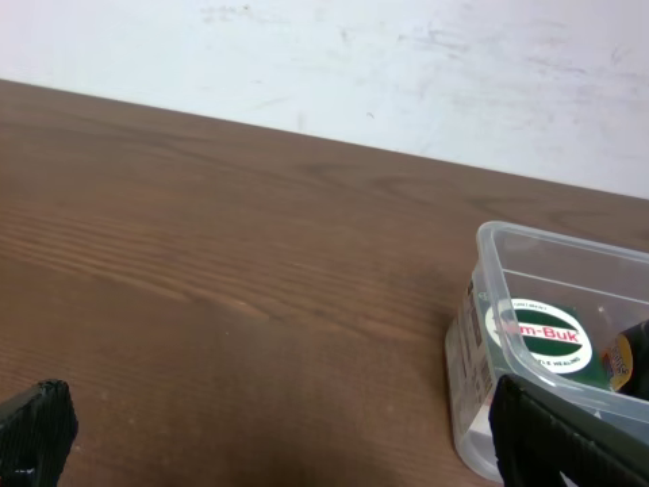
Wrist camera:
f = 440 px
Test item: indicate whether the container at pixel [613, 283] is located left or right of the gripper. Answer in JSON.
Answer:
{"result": "right"}
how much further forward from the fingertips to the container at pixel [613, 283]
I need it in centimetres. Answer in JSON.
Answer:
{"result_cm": 17.8}
